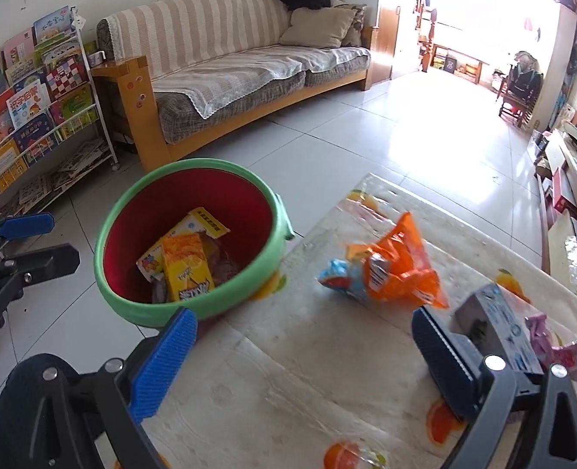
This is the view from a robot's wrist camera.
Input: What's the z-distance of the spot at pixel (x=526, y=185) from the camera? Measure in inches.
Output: 45.7 inches
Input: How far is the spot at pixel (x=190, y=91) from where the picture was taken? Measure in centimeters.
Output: 87.2 centimeters
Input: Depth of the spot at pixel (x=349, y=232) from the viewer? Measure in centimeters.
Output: 31.7 centimeters
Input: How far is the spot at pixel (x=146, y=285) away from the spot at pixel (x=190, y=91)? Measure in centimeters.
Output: 82.6 centimeters
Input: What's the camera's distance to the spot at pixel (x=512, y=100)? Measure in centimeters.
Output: 179.5 centimeters
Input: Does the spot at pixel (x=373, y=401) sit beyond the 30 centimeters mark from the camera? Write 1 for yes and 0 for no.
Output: 0
